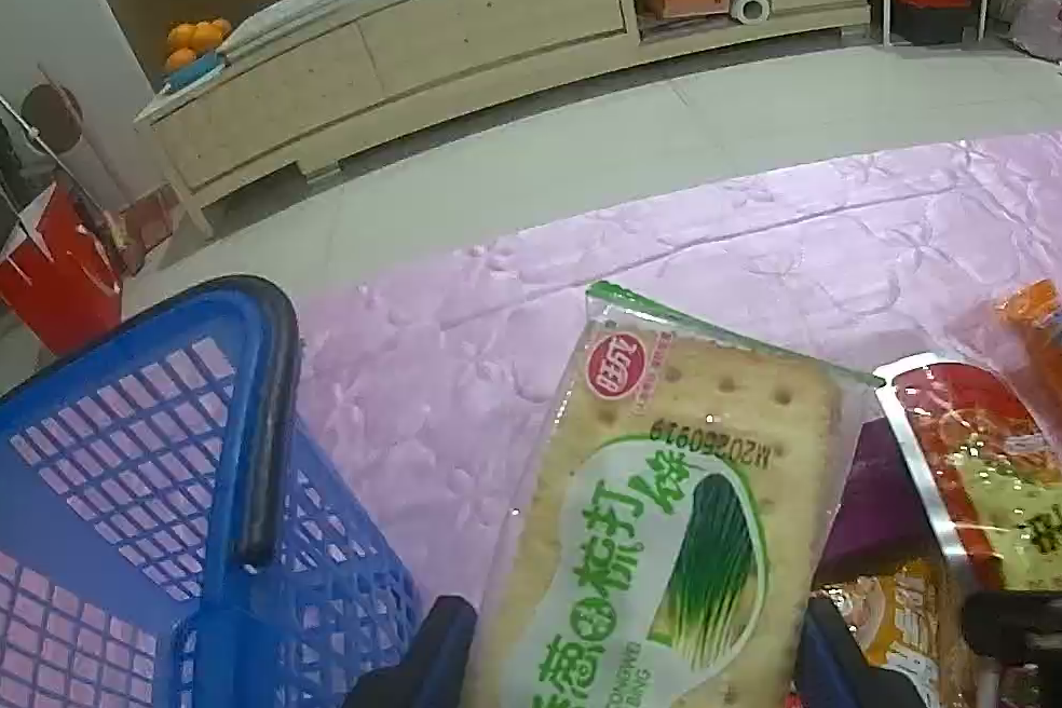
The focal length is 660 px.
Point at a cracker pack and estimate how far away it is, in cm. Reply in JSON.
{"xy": [653, 607], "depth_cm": 11.0}
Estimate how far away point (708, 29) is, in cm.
126.5
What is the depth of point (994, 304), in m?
0.263
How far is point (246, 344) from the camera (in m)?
0.135
